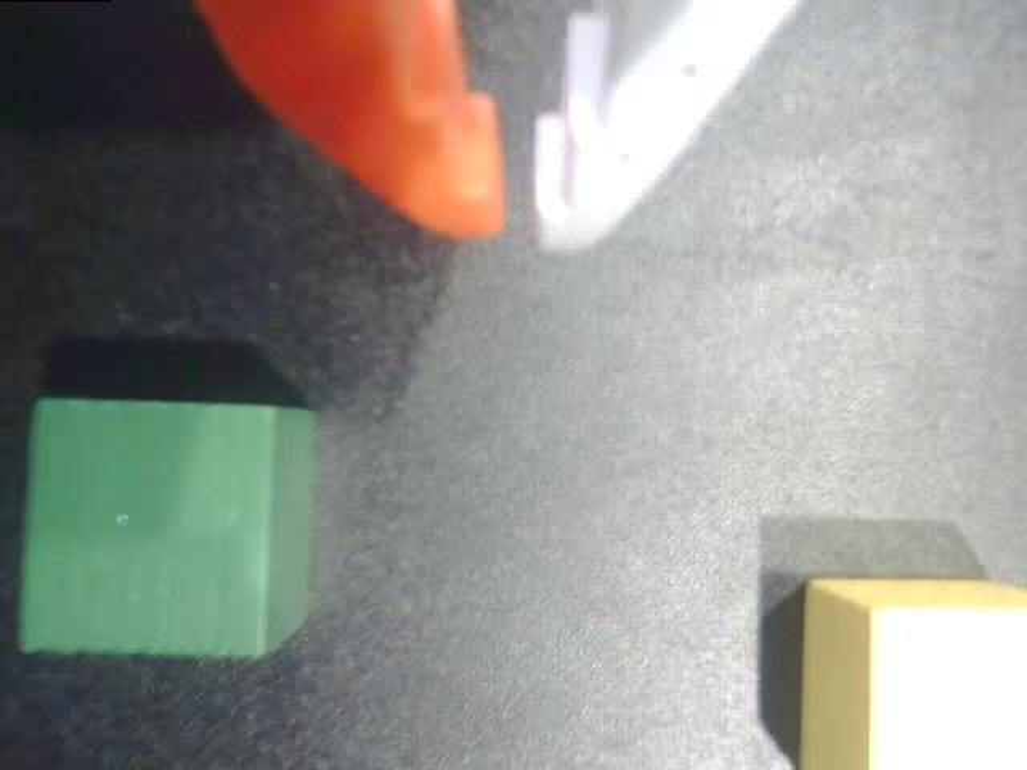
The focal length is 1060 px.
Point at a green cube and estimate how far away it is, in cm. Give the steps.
Pixel: (169, 522)
Endpoints: (162, 653), (171, 402)
Apparent size = √((171 - 162)² + (653 - 402)²) = 251 px
True size ≈ 2.6 cm
Distance = focal length × true size / apparent size = 1060 × 2.6 / 251 = 11.0 cm
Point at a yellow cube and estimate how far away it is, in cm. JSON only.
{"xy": [915, 664], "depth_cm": 10.3}
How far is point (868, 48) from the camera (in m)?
0.134
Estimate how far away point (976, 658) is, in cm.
10.3
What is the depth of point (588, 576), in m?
0.125
